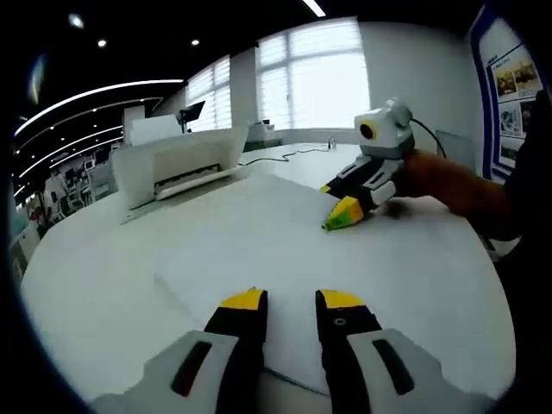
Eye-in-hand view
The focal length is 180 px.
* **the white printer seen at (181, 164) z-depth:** 0.4 meters.
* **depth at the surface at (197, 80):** 3.1 meters.
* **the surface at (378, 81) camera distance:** 1.7 meters.
